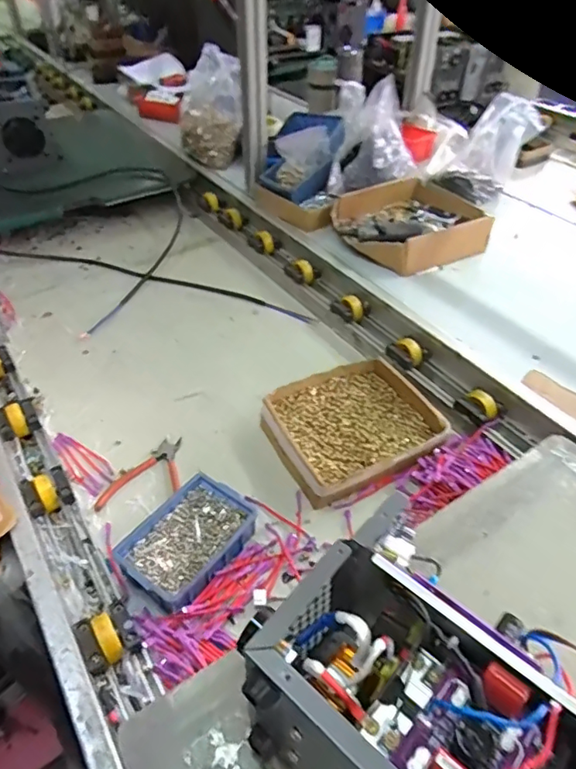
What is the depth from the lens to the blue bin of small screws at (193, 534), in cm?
63.5
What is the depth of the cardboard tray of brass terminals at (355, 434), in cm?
77.0
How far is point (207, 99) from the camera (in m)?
1.265
